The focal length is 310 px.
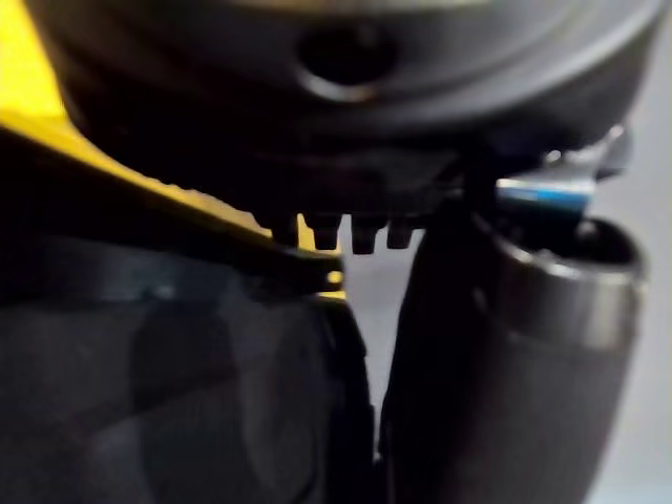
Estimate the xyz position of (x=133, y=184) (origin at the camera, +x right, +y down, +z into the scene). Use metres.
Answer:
(-0.059, -0.023, 0.086)

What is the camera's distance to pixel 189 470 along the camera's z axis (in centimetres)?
7.8

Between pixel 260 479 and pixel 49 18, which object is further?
pixel 260 479

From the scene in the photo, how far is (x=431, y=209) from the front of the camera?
76 mm

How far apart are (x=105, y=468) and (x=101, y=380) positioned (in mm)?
17

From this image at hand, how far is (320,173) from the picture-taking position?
61 mm

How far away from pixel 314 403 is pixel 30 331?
0.286 feet

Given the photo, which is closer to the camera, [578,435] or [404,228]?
[578,435]

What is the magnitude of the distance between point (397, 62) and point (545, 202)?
0.117 feet

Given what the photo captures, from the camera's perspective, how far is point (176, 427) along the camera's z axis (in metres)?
0.076

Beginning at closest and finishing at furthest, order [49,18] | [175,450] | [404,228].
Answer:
[49,18], [175,450], [404,228]

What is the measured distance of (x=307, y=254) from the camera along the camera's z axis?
15.6 cm

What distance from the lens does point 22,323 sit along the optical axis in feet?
0.200

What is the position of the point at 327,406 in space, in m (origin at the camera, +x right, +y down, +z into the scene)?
(-0.009, 0.055, 0.125)

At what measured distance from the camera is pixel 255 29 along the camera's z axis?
0.040 metres

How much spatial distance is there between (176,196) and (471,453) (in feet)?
0.336

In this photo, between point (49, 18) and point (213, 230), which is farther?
point (213, 230)

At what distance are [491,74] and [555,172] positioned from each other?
0.023 metres

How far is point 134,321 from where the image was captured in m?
0.076

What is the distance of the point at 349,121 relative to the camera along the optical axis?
49 millimetres

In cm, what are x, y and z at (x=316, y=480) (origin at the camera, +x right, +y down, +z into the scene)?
(-1.2, 7.7, 11.4)

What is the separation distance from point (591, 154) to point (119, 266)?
10.4 centimetres

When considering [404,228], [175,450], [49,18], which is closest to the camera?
[49,18]
